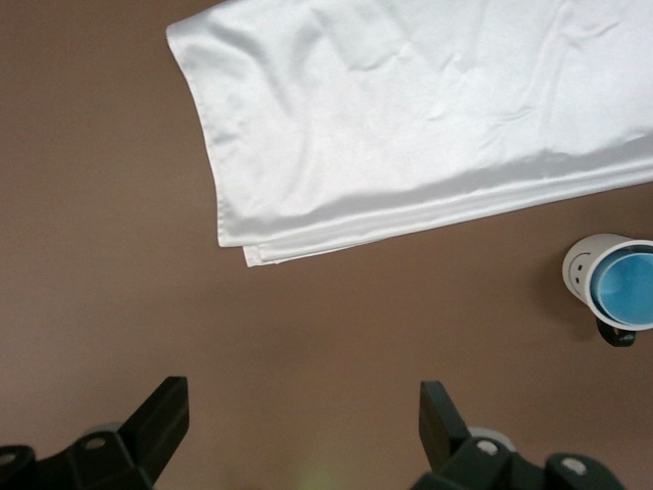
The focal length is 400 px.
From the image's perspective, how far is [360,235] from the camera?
53.2 cm

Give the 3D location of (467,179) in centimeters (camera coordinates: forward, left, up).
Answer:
(49.0, -17.1, 8.7)

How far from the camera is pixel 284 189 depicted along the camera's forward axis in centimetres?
54.7

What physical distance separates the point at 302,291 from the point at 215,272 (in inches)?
5.45

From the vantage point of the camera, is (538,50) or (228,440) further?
(228,440)

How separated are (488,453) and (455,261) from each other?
1.421 ft

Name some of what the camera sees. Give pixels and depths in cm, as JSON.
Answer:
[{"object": "white cloth", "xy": [429, 111], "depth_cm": 49.1}]

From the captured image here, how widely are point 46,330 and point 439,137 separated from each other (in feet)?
2.383

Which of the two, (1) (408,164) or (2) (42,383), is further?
(2) (42,383)

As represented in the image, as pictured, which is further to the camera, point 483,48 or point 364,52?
point 364,52

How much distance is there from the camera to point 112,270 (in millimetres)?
641

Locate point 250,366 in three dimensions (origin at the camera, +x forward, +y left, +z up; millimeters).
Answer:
(612, 123, -182)

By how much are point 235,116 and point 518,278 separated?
1.429 ft

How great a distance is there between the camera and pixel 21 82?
619 mm

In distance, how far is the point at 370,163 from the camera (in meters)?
0.516

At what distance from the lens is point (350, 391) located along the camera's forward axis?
22.89 inches

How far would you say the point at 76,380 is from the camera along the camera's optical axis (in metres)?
0.697

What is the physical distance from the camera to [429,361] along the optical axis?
0.547m
